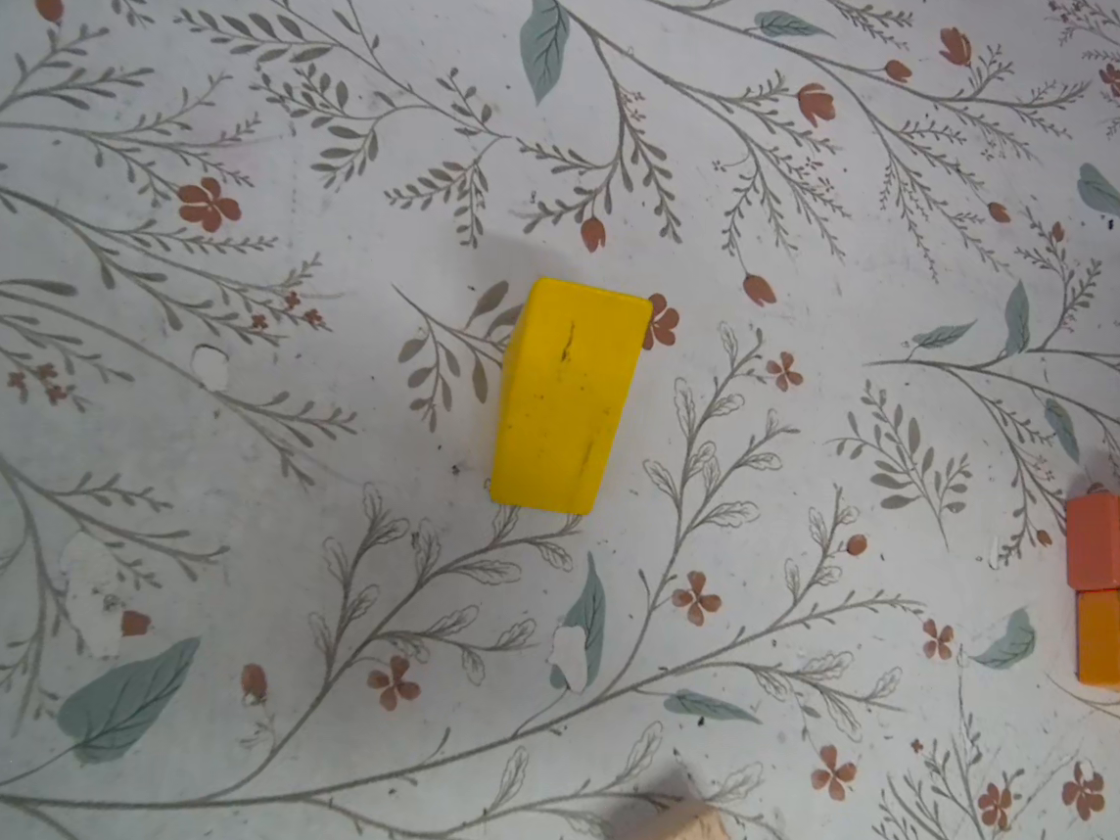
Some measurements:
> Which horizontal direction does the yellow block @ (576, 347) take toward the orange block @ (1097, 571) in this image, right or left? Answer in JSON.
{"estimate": "right"}
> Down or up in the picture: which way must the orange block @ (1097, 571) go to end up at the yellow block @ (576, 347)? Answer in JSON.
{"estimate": "up"}
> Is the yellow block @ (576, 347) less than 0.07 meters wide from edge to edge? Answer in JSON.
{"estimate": true}
